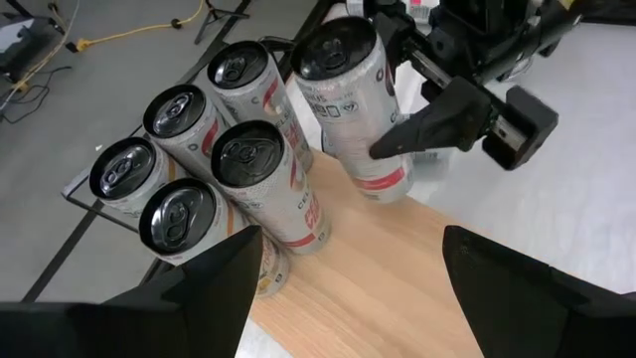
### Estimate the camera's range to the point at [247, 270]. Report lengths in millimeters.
90 mm

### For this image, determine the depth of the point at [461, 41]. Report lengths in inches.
8.9 in

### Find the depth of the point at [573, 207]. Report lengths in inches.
13.6 in

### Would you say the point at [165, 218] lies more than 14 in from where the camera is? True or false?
false

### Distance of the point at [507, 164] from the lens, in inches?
8.8 in

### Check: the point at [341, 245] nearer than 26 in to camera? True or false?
true

